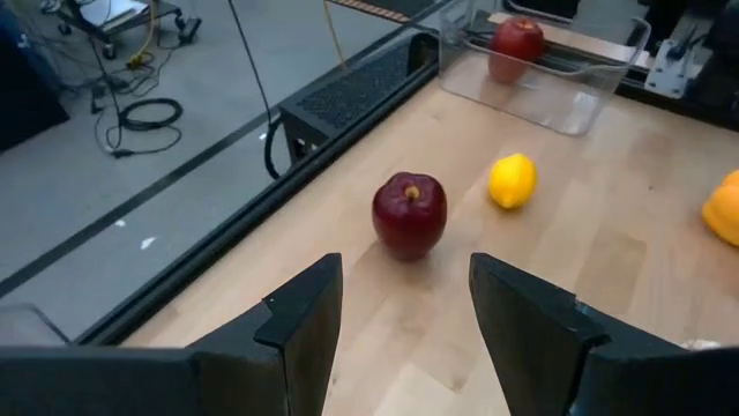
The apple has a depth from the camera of 32.2 cm.
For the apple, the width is 6.6 cm.
